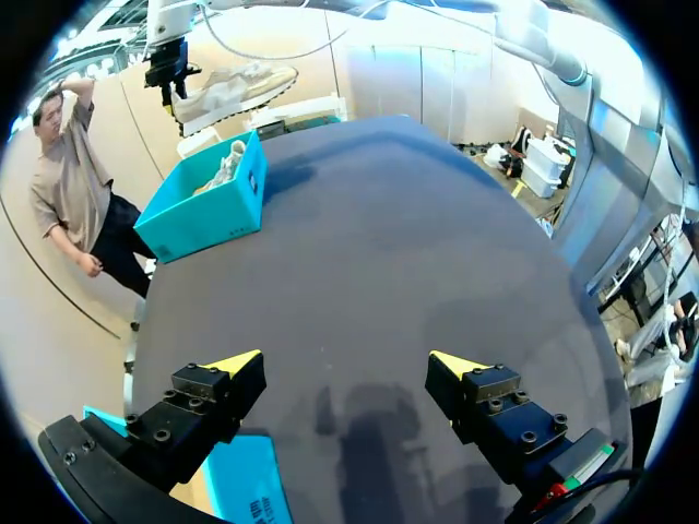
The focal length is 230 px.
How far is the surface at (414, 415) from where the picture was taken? 242 millimeters.
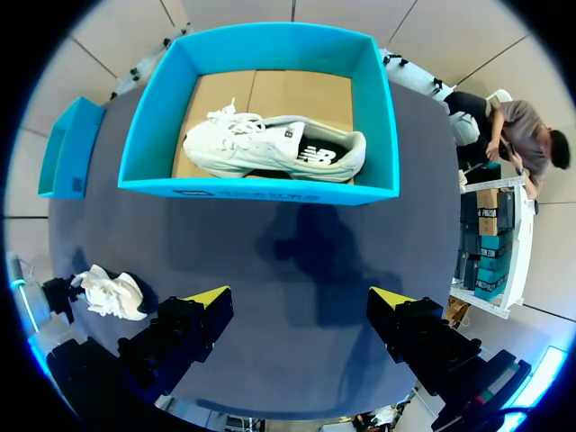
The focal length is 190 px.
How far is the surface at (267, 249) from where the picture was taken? 326 millimeters.
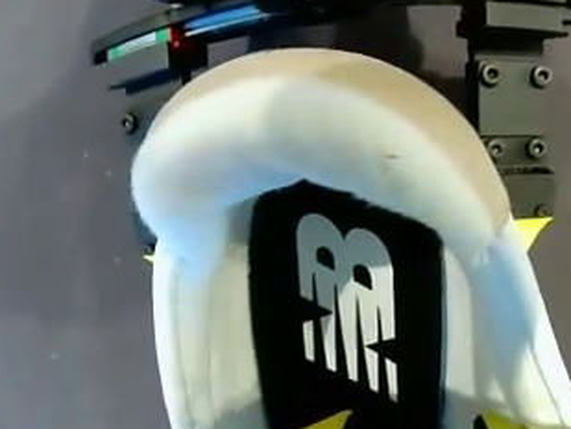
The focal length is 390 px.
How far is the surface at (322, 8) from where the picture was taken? 81 millimeters.
